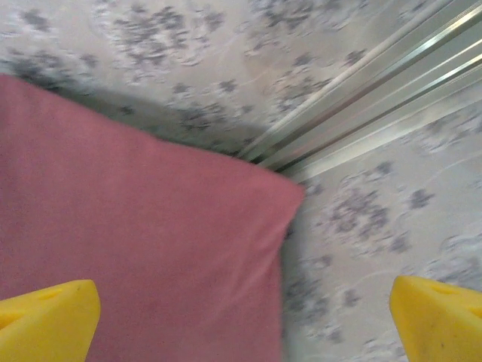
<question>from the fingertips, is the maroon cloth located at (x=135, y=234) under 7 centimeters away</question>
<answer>No</answer>
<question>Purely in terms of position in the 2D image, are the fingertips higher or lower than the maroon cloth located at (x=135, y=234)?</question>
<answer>Lower</answer>
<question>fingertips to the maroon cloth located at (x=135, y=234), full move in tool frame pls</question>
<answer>Left: 7.3 centimeters, down: 4.5 centimeters and forward: 9.6 centimeters</answer>
